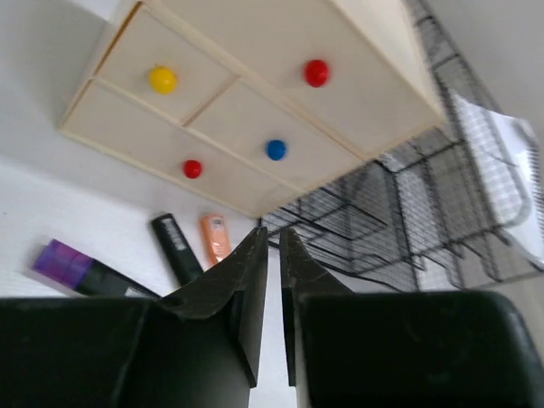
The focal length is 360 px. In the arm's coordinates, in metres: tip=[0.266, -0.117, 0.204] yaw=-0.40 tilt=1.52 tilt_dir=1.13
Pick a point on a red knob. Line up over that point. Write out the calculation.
Red knob: pixel (315, 72)
Where the gripper would land: (92, 326)
Error right in the picture: about 0.033 m
Error up in the picture: about 0.138 m
Picture right, in the arm's axes = (cos(yaw), sin(yaw)) = (cos(-0.40), sin(-0.40)) = (0.921, -0.389)
Picture up, in the arm's axes = (-sin(yaw), cos(yaw)) = (0.389, 0.921)
Move = error right * picture right + error up * picture up = 0.033 * (0.921, -0.389) + 0.138 * (0.389, 0.921) = (0.084, 0.114) m
Target = tip + move = (0.266, -0.117) + (0.084, 0.114) = (0.350, -0.003) m
Length of the move = sqrt(0.084^2 + 0.114^2) = 0.142 m
Lined up before the move (within 0.02 m)? 0.142 >= 0.02, so no
